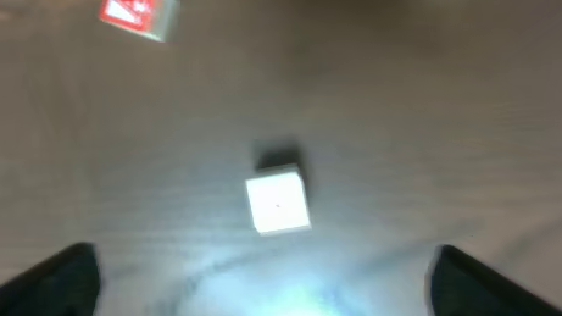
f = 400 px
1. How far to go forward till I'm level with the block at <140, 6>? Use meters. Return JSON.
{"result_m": 0.166}
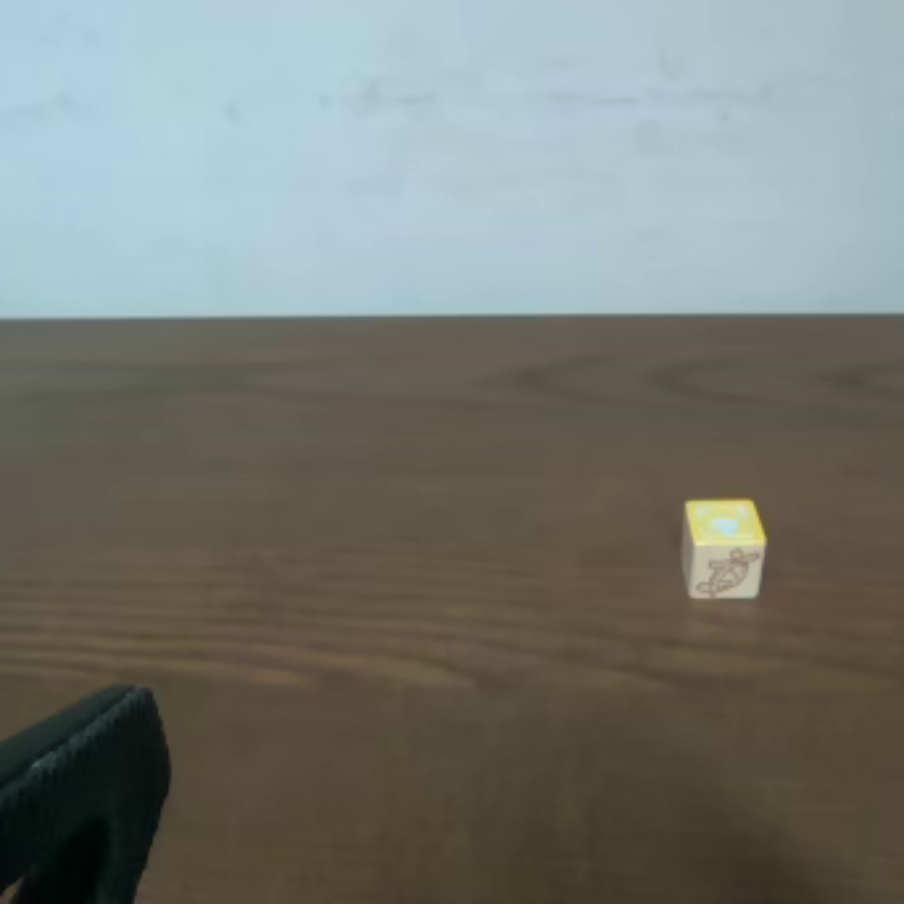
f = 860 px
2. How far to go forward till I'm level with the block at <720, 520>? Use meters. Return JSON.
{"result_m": 0.232}
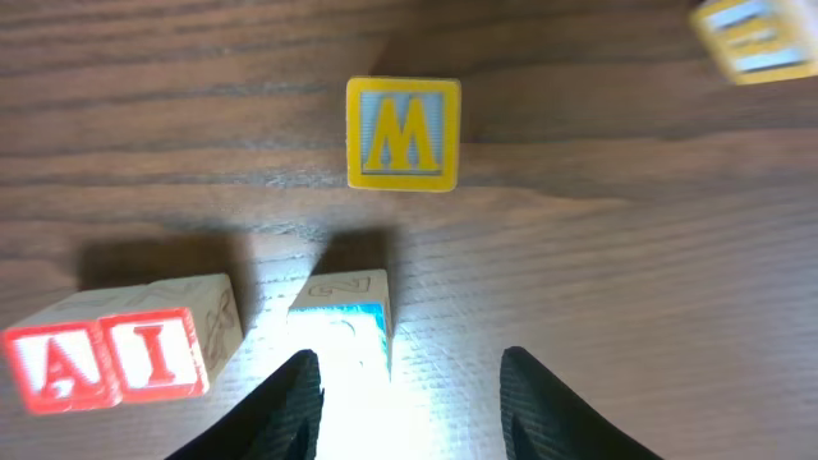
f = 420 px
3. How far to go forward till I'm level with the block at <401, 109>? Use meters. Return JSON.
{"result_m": 0.044}
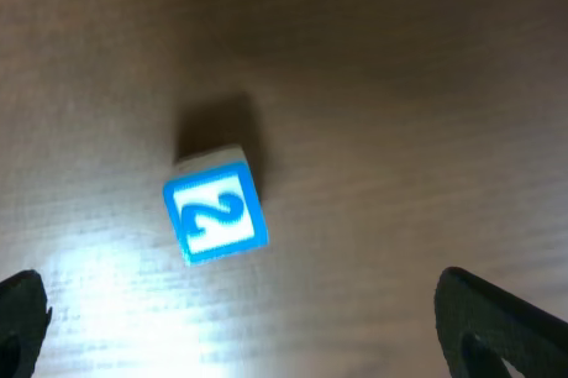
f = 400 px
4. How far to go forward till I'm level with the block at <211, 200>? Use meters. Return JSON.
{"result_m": 0.042}
